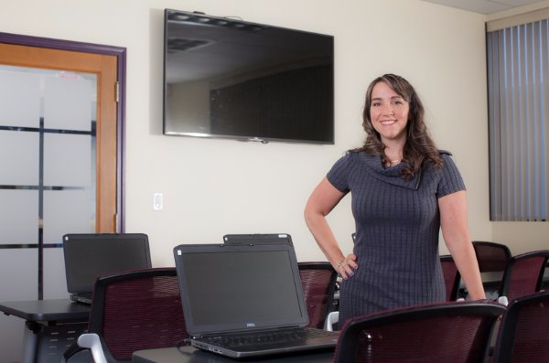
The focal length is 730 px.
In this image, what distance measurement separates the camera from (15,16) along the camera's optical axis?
4348mm

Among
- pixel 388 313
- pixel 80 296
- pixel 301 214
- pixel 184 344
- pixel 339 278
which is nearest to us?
pixel 388 313

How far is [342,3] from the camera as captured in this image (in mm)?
5730

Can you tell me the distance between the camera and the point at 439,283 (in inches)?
86.7

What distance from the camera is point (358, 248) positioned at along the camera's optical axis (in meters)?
2.28

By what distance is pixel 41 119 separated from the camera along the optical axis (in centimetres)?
455

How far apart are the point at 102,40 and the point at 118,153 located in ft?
2.36

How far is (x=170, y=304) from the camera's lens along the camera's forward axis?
2.66 meters

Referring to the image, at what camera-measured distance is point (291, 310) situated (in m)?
1.95

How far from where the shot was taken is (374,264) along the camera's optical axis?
2.21m

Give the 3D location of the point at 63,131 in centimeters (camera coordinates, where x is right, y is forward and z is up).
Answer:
(-133, 462, 32)

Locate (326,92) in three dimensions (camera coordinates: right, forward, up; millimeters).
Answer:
(391, 5543, 672)

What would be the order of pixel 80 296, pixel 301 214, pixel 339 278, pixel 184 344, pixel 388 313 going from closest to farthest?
pixel 388 313 → pixel 184 344 → pixel 80 296 → pixel 339 278 → pixel 301 214

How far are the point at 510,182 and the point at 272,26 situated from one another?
266 centimetres

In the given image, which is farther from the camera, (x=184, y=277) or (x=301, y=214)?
(x=301, y=214)

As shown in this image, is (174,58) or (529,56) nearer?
(174,58)

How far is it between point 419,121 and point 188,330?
1.01m

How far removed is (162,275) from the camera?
2547 mm

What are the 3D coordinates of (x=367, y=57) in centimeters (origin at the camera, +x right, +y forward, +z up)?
(74, 586, 100)

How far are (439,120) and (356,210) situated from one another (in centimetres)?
423

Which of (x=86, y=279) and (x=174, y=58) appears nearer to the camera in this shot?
(x=86, y=279)

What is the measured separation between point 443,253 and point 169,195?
2475 millimetres

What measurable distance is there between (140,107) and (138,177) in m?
0.46
